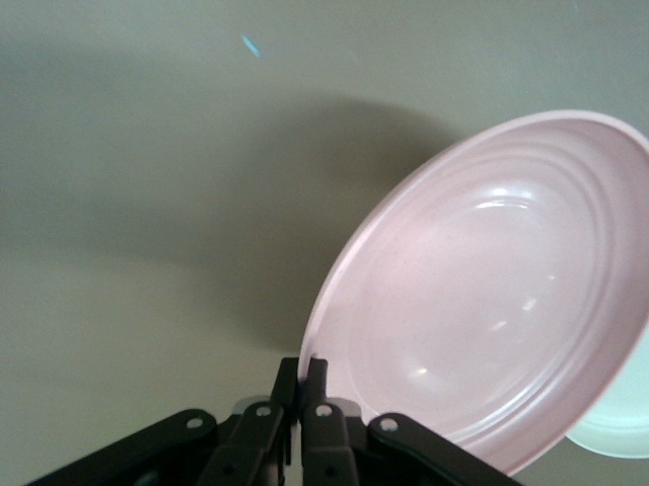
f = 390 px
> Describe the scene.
A black two-fingered gripper reaches in from the bottom of the view, with a shiny pale pink plate at its fingertips. Part of a pale mint-coloured dish shows at the right edge. The background is a plain greyish surface with a soft shadow and a small blue mark.
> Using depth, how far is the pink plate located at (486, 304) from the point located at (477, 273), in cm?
2.0
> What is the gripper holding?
The rim of a pink plate
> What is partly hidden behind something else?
The pale mint dish is partly hidden behind the pink plate.
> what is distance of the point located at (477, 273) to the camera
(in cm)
19.2
